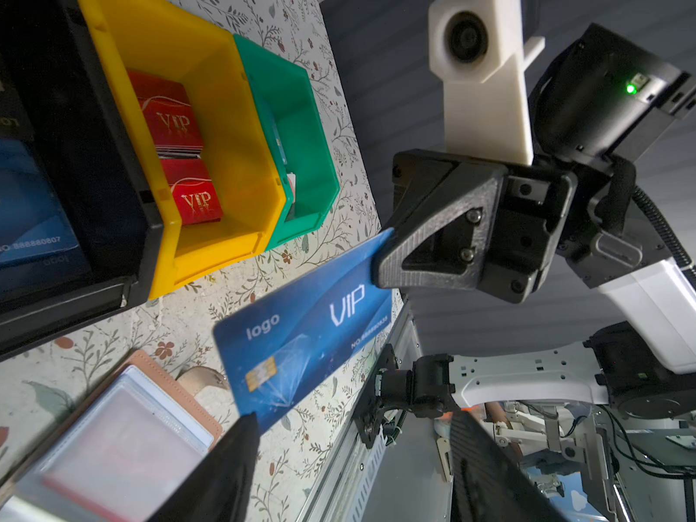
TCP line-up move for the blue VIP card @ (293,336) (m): left: 0.020 / up: 0.017
